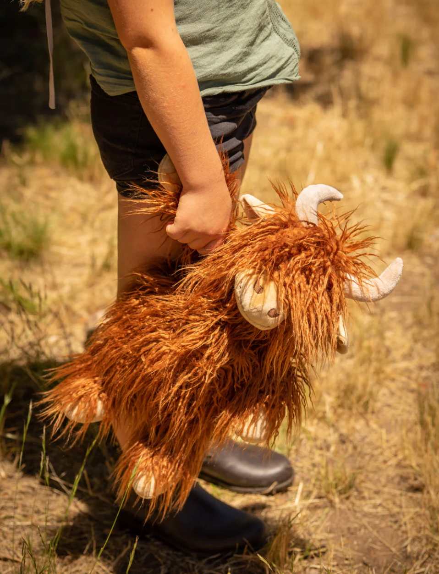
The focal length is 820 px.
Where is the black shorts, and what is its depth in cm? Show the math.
Pixel: (145, 145)
Opposite edges: (97, 141), (255, 119)
Size in pixels = √((255 − 97)² + (141 − 119)²) = 160 px
Actual size ≈ 17.6 cm
Distance from the camera = focal length × actual size / size in pixels = 820 × 17.6 / 160 = 90.2 cm
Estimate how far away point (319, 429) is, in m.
1.355
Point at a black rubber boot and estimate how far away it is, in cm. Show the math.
Pixel: (200, 526)
Opposite edges: (118, 519), (265, 532)
Size in pixels = √((265 − 118)² + (532 − 519)²) = 148 px
Actual size ≈ 19.9 cm
Distance from the camera = focal length × actual size / size in pixels = 820 × 19.9 / 148 = 110.3 cm
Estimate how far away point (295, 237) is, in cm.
84.1
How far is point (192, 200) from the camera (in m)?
0.856
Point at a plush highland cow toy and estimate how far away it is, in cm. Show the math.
Pixel: (219, 339)
Opposite edges: (101, 437), (345, 221)
Size in pixels = √((345 − 101)² + (437 − 221)²) = 326 px
Actual size ≈ 35.3 cm
Distance from the camera = focal length × actual size / size in pixels = 820 × 35.3 / 326 = 88.8 cm
